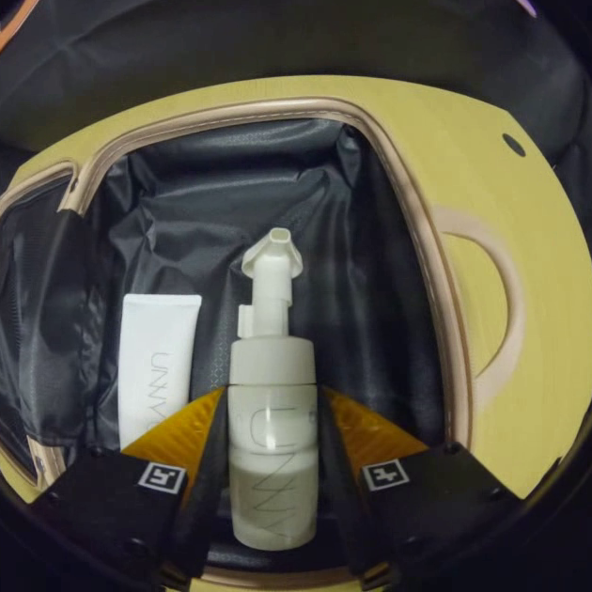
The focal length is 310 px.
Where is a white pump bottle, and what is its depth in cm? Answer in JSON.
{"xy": [272, 451], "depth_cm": 10.3}
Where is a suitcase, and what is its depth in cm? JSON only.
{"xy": [234, 111], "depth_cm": 23.1}
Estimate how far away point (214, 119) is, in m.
0.23
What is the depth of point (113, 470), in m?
0.06
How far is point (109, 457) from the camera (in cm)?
7.0
